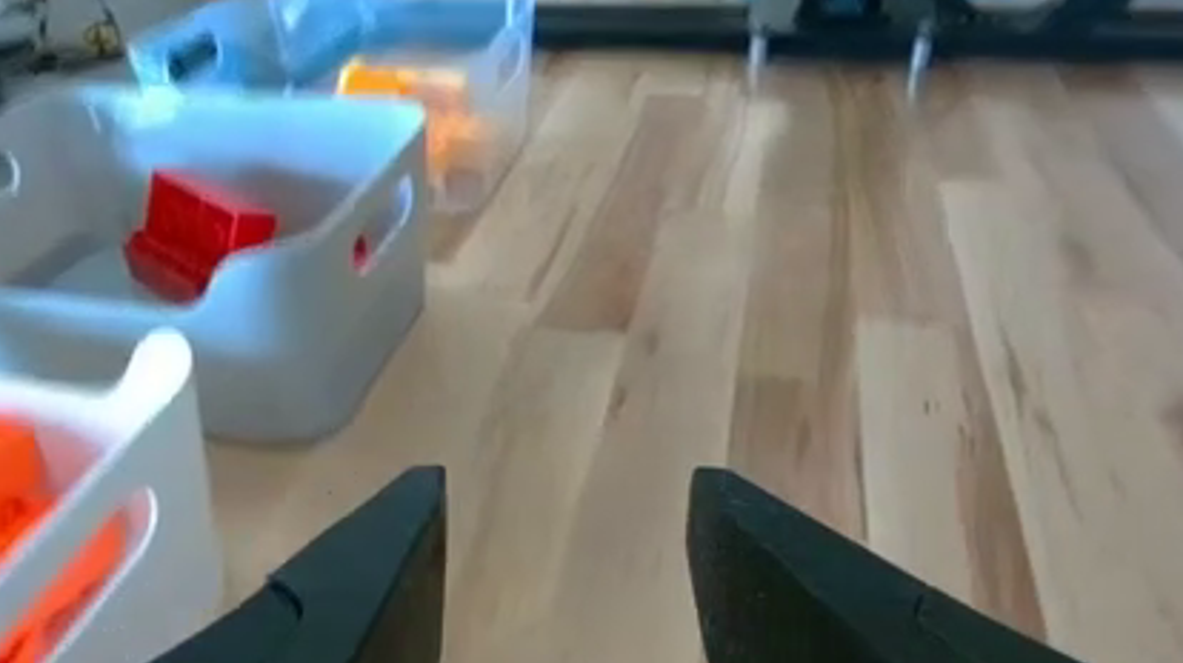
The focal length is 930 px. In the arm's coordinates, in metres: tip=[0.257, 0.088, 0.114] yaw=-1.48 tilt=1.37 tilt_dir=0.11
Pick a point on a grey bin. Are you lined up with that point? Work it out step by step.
Grey bin: pixel (292, 332)
Where the gripper would land if lowered straight down: below the image
Gap right in the image ≈ -0.082 m
Gap up in the image ≈ 0.173 m
Image right, in the arm's axes = (cos(yaw), sin(yaw)) = (cos(-1.48), sin(-1.48)) = (0.091, -0.996)
Image up, in the arm's axes = (-sin(yaw), cos(yaw)) = (0.996, 0.091)
Move = gap right × image right + gap up × image up = -0.082 × (0.091, -0.996) + 0.173 × (0.996, 0.091) = (0.165, 0.097) m
New position = tip + move = (0.257, 0.088) + (0.165, 0.097) = (0.422, 0.185) m
Length of the move = √(0.165² + 0.097²) = 0.191 m
Lined up (within 0.02 m)? 0.191 ≥ 0.02, so no
